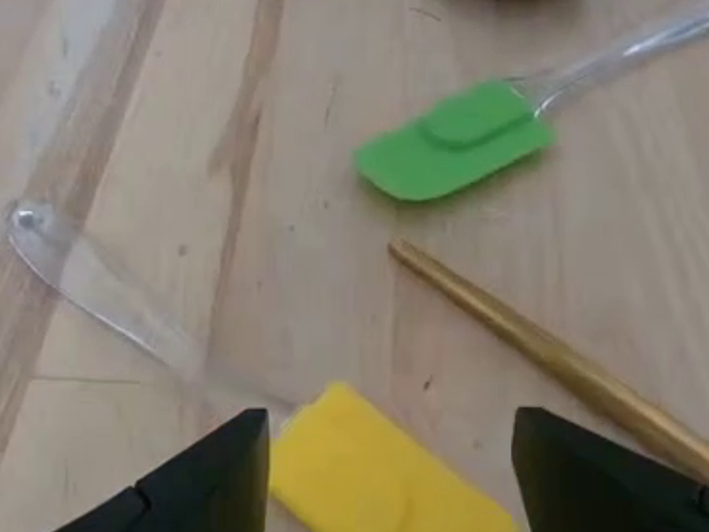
Query: Which of the yellow spatula seen at x=396, y=511 or the gold spoon seen at x=579, y=392 leaves more empty space between itself and the bottom of the image?
Result: the gold spoon
Query: Approaching the yellow spatula seen at x=396, y=511 to sweep it apart from the gold spoon seen at x=579, y=392: come at it from the left or right, in camera terms?
Result: right
Query: Once the picture is rotated 180 degrees, which would have the smaller top-origin y pixel value, the gold spoon seen at x=579, y=392 or the yellow spatula seen at x=396, y=511?
Result: the yellow spatula
Query: Suppose the image is cut in two down the middle and only the right piece is saved. Is the gold spoon seen at x=579, y=392 in the saved piece?
Result: yes
